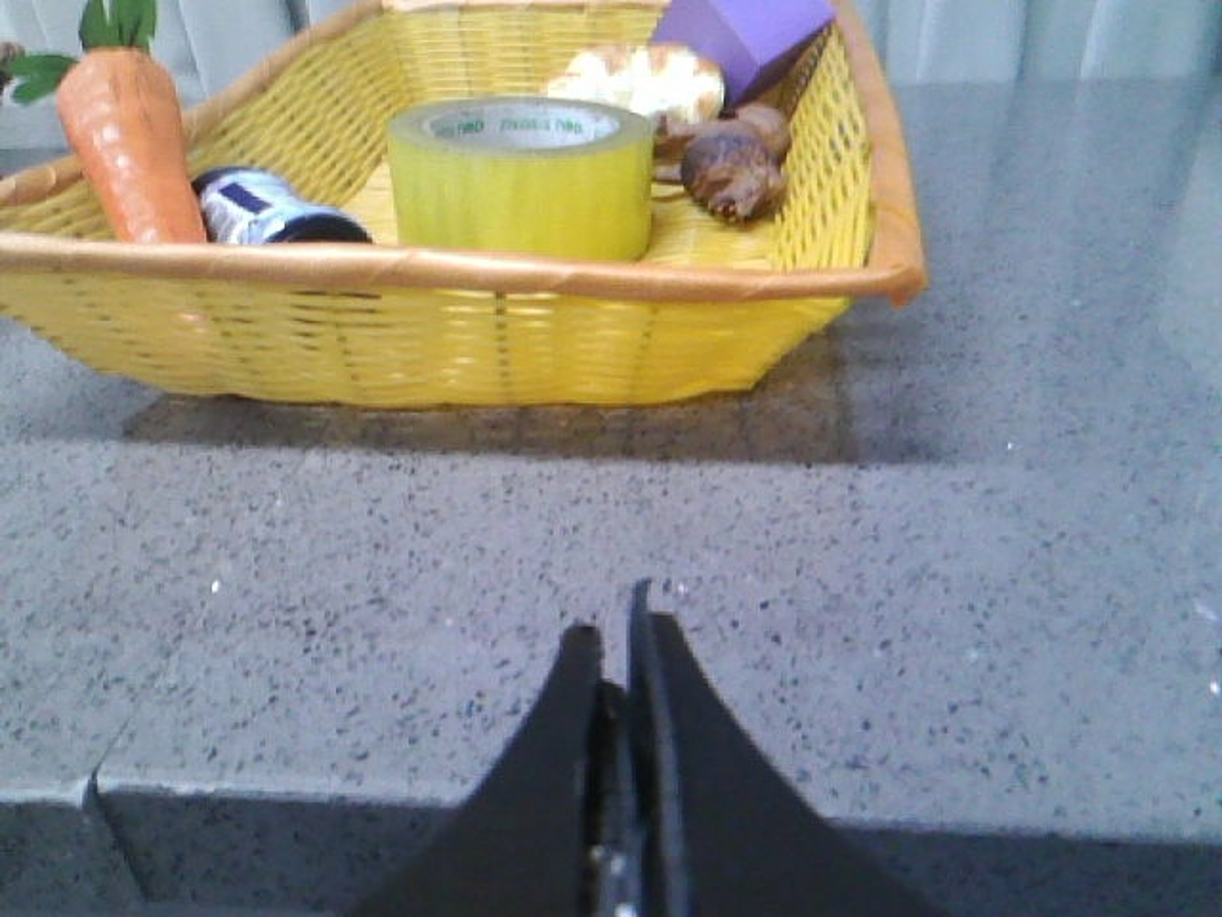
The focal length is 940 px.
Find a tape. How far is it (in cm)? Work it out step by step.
Position in the image: (499, 172)
Edges: (389, 164), (650, 185)
Size in the image = √((650 - 389)² + (185 - 164)²) = 262 px
True size ≈ 10.5 cm
Depth = focal length · true size / size in the image = 940 · 10.5 / 262 = 37.7 cm
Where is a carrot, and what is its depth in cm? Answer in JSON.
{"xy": [117, 96], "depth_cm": 32.4}
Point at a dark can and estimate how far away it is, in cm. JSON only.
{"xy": [252, 209], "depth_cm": 31.8}
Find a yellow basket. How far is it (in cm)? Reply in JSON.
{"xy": [375, 325], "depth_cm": 26.1}
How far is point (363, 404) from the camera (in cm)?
29.5
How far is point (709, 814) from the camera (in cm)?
7.3
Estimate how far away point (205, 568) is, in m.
0.241
